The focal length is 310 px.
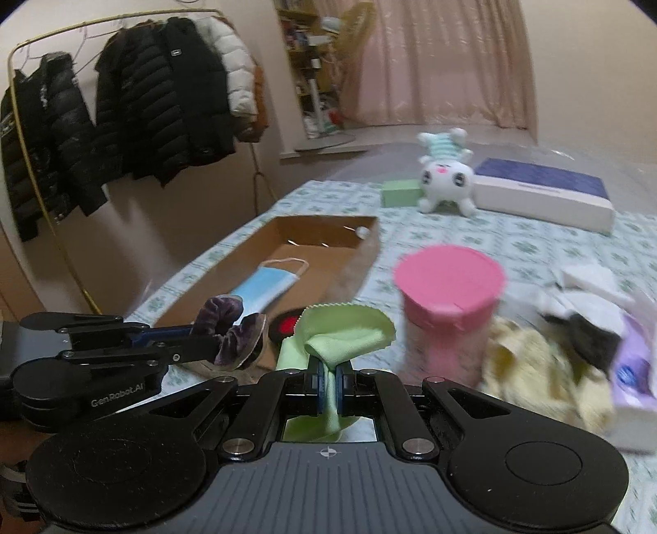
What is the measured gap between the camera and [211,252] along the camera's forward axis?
66.1 cm

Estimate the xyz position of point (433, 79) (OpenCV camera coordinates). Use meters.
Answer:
(0.739, -1.421, 1.714)

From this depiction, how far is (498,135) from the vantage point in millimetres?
1369

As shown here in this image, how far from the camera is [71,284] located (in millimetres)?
1003

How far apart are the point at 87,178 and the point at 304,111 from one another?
62.50 inches

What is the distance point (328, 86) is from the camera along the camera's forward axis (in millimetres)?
2007

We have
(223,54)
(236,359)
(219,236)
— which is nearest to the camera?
(236,359)

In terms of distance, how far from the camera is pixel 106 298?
1.219 metres

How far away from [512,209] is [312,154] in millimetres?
1401

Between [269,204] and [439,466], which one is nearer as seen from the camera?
[439,466]

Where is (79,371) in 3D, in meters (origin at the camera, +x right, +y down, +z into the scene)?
(-0.123, 0.044, 0.109)

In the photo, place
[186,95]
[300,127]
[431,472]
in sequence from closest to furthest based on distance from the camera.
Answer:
[431,472]
[186,95]
[300,127]

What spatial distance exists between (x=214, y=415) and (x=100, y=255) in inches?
59.87

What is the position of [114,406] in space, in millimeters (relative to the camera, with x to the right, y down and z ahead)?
(-105, 61, 114)

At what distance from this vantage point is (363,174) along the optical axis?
95.9cm

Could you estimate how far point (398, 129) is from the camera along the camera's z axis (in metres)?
1.889

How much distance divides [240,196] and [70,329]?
1.759 meters

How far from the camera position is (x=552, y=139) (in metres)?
0.999

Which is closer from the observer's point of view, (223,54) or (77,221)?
(223,54)

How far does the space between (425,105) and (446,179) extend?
1.720 metres

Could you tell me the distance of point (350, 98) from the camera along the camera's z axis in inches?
82.79

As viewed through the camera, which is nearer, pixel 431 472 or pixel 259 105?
pixel 431 472

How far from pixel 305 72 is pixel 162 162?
1350mm
